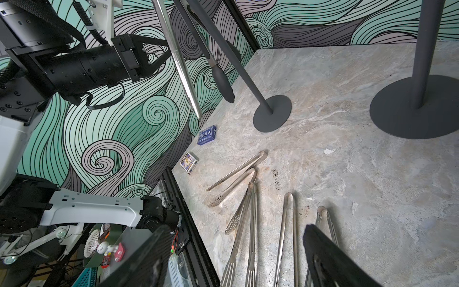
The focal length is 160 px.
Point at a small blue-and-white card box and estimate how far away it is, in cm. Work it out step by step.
Pixel: (206, 135)
Edge pixels: (198, 140), (216, 131)
Size in pixels = √((216 − 198)² + (140 − 131)²) = 20 px
Real size ≈ 9.2 cm
Depth = focal length × real size / size in pixels = 160 × 9.2 / 20 = 73.6 cm
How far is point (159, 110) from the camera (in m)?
0.714
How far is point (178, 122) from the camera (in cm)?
78.0
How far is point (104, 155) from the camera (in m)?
0.653
